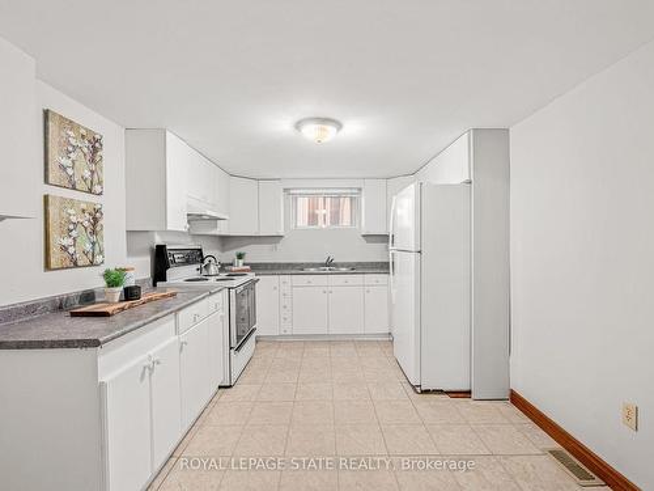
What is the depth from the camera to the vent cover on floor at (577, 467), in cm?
212.3
